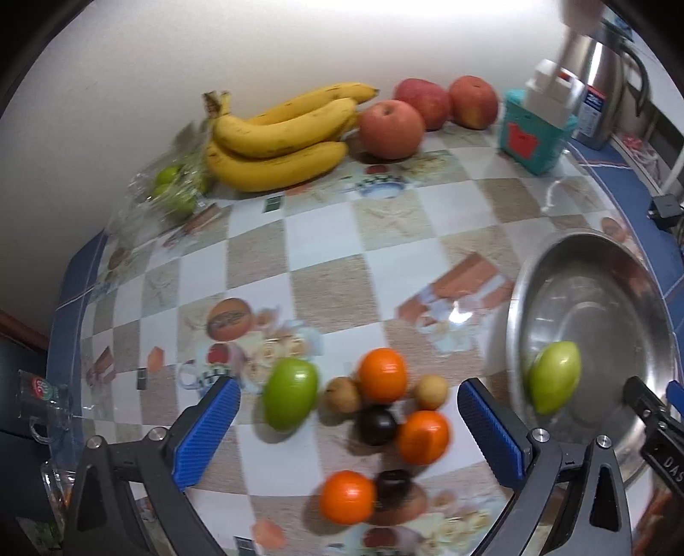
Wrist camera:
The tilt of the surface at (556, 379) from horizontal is 21 deg.
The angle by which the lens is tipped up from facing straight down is 28 deg.
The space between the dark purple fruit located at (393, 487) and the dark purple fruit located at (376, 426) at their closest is 1.9cm.
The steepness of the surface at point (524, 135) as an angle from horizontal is 87 deg.
